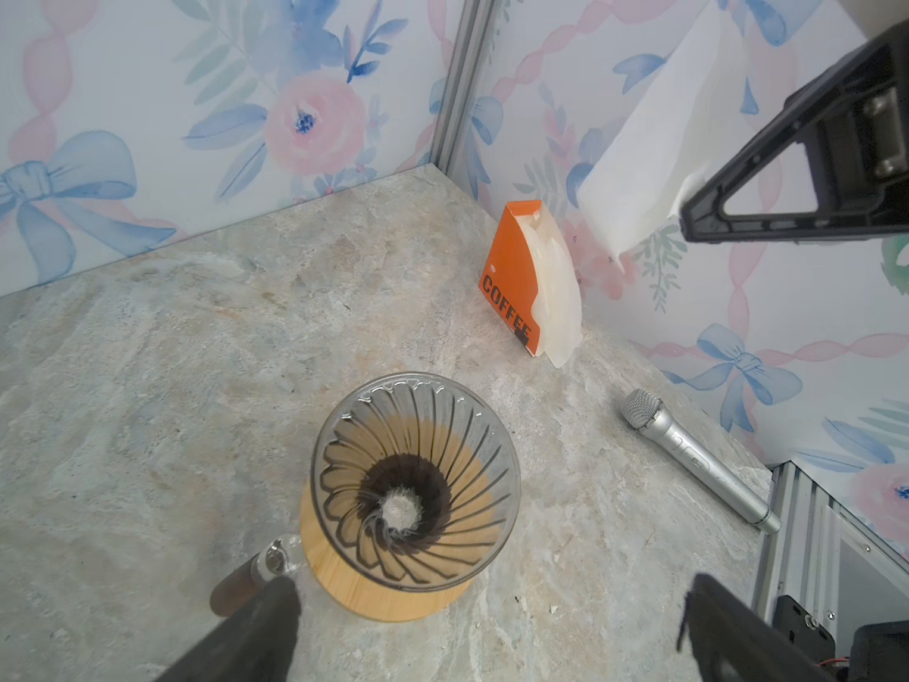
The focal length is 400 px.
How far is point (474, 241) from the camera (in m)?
0.61
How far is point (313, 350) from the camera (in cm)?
42.1
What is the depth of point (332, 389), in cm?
40.7
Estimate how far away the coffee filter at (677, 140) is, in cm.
16.9
